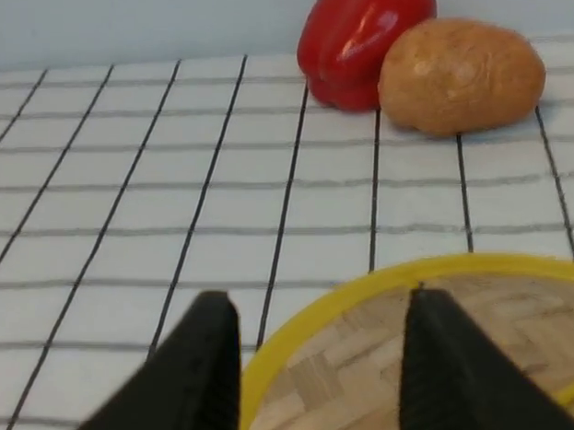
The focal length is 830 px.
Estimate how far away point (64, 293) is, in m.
0.38
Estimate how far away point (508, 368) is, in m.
0.09
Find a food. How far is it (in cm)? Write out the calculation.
Position in the image: (462, 84)
Opposite edges: (380, 77), (544, 77)
Span in the image = 544 - 380 = 164 px
Actual span ≈ 8.7 cm
Distance from the camera = focal length · actual span / span in the image = 830 · 8.7 / 164 = 44.0 cm
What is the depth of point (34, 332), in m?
0.36
